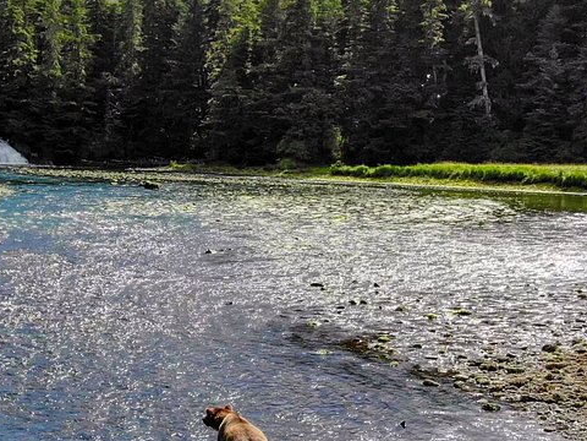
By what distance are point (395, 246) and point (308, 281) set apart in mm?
7780

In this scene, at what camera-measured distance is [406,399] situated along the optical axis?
13.5 m

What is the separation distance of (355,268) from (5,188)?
38185 millimetres

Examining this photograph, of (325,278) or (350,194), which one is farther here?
(350,194)

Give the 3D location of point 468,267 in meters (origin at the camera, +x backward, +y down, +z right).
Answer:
(-26.03, 1.58, 5.63)

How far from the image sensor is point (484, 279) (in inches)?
946

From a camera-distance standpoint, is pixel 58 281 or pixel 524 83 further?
pixel 524 83

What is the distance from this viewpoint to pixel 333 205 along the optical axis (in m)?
47.3

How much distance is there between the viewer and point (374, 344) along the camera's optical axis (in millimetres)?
16844

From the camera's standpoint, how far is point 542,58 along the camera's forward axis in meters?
84.6

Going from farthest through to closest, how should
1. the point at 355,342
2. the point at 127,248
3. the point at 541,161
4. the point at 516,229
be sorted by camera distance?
the point at 541,161, the point at 516,229, the point at 127,248, the point at 355,342

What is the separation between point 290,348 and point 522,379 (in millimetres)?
4577

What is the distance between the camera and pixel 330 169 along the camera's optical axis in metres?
79.7

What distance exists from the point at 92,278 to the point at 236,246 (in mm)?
8054

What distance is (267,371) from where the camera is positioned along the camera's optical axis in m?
14.7

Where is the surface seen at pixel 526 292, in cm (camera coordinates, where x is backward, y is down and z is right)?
(-2238, 203, 638)

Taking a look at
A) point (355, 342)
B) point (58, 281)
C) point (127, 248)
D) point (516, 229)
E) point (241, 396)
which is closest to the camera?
point (241, 396)

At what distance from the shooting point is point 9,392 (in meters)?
12.7

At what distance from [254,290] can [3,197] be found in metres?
31.4

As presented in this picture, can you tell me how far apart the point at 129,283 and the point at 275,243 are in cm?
969

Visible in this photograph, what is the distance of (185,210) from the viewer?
42.4 meters

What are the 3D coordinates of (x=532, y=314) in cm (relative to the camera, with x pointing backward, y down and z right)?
(-1980, 235, 579)

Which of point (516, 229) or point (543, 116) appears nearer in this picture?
point (516, 229)
